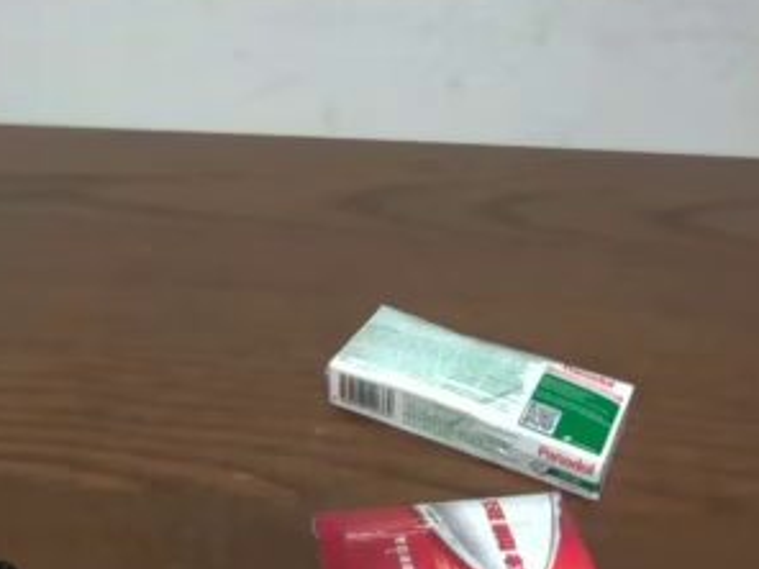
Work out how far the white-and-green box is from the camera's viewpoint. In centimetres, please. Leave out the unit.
33
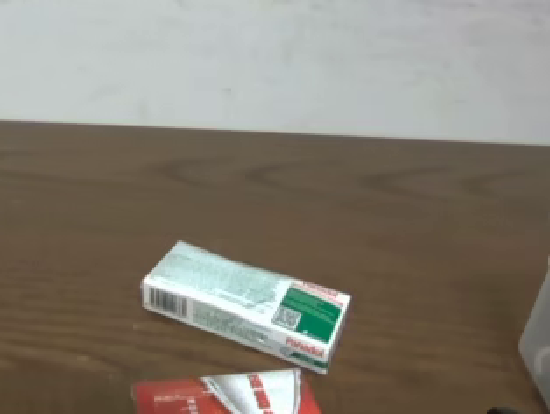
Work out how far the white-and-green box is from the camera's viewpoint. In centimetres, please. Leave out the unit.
33
